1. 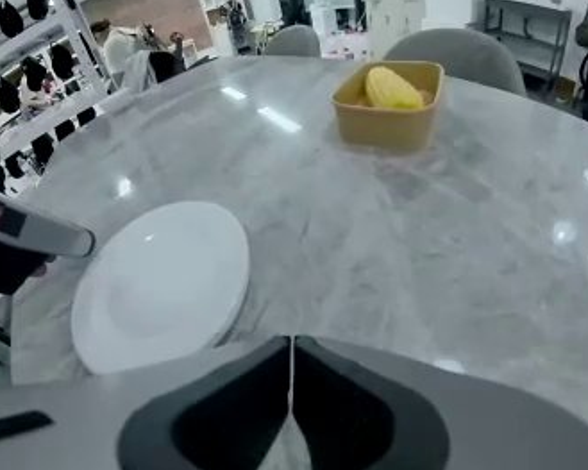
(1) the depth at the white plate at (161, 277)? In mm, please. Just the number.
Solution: 205
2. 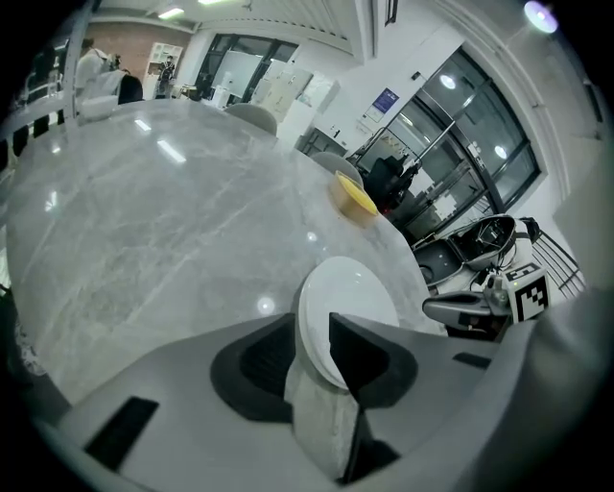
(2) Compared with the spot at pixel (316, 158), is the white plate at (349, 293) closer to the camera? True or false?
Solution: true
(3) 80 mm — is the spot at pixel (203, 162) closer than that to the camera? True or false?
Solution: false
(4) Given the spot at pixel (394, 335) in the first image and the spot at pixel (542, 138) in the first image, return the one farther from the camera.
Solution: spot at pixel (542, 138) in the first image
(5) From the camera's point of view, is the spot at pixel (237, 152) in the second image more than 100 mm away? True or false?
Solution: true
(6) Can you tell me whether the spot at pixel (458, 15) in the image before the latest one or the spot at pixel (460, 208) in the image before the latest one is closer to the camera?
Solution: spot at pixel (460, 208) in the image before the latest one
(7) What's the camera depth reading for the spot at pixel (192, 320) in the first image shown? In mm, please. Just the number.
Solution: 174
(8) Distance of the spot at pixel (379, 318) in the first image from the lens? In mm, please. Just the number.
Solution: 156
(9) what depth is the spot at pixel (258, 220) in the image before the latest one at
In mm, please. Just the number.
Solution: 236
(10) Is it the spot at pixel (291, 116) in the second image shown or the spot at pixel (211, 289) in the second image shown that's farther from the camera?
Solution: spot at pixel (291, 116) in the second image shown
